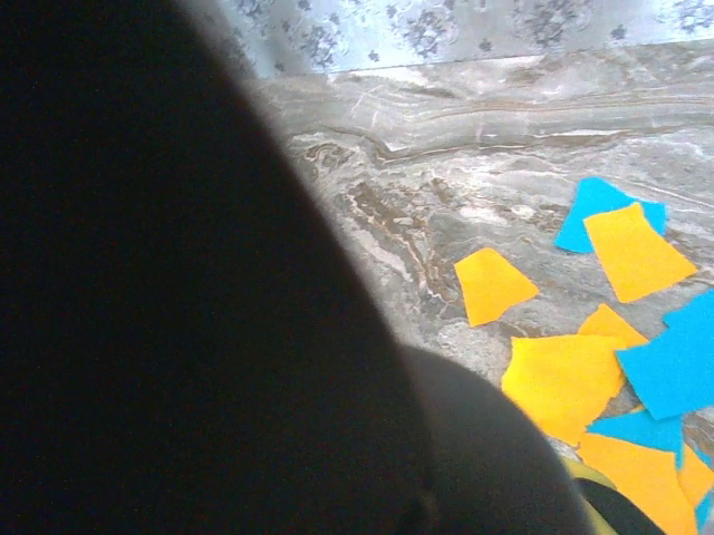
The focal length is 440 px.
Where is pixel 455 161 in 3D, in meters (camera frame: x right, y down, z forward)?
(0.085, -0.093, 0.380)

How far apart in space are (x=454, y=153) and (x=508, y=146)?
0.045 m

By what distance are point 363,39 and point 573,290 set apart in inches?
13.06

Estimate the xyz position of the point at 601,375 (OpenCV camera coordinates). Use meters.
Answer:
(0.147, 0.065, 0.262)

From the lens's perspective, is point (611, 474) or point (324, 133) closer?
point (611, 474)

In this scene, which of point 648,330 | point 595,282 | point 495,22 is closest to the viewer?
point 648,330

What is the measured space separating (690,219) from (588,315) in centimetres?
10.4

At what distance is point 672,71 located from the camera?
36.7 centimetres

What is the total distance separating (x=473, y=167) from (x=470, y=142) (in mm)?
31

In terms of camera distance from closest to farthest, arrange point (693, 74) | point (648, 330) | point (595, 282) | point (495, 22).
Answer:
point (648, 330), point (595, 282), point (693, 74), point (495, 22)

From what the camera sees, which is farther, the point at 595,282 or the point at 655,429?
the point at 595,282

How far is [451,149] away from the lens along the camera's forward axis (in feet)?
1.274

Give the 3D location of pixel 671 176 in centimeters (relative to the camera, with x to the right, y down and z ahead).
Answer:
(23.1, -6.8, 31.8)

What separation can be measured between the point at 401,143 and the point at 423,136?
0.84 inches

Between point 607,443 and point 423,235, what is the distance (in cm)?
18.6

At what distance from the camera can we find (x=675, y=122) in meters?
0.341

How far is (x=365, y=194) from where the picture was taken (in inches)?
15.27

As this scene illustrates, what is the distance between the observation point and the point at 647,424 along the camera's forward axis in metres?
0.242

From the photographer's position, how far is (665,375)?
0.825 feet

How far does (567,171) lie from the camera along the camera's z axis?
1.131ft

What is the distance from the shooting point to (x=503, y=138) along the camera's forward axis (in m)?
0.379

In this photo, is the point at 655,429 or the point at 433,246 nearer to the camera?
the point at 655,429

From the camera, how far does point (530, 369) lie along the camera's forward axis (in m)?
0.274
